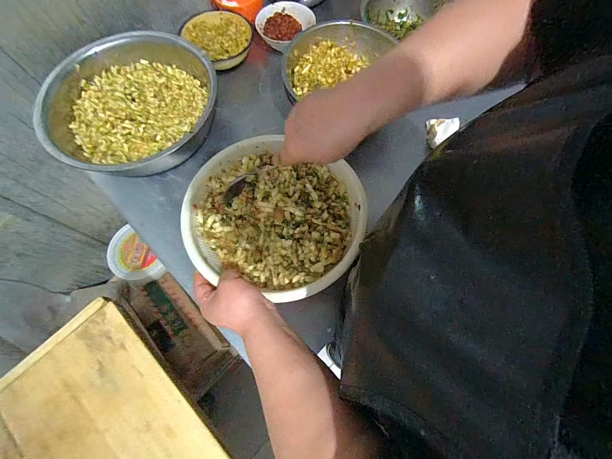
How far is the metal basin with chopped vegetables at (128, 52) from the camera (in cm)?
59.1
